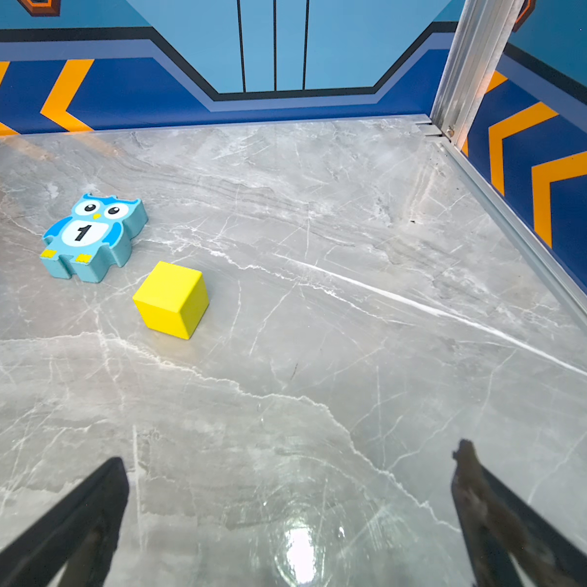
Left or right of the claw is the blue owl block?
Left
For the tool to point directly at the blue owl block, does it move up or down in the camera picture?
Up
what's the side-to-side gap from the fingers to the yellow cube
Left by 2.7 inches
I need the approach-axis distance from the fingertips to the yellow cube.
4.0 inches
